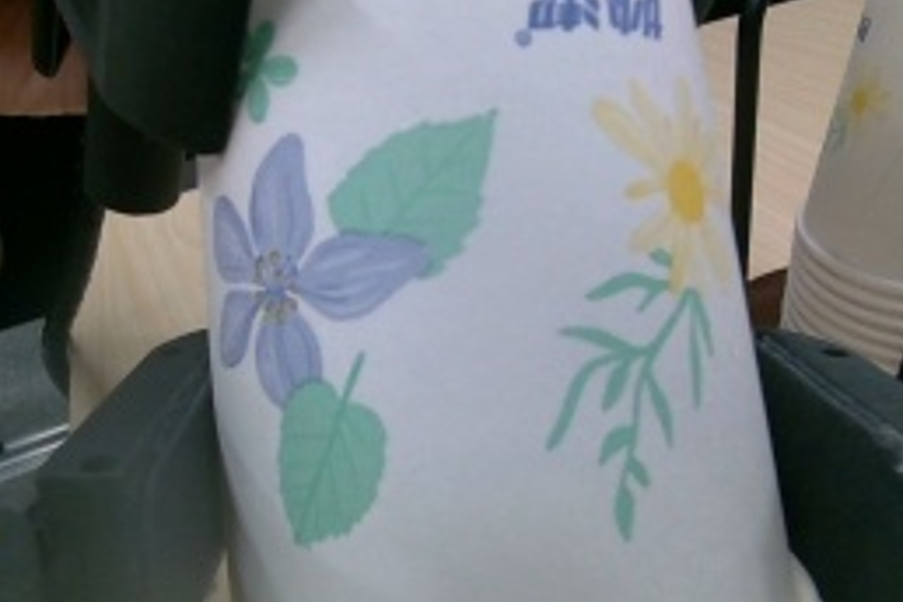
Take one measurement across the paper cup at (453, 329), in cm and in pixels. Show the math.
Physical size ≈ 5.0 cm
Opposite edges: (213, 338), (748, 318)
Size in the image = √((748 − 213)² + (338 − 318)²) = 535 px
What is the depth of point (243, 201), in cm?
6.6
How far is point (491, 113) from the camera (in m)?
0.061
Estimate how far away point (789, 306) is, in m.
0.242
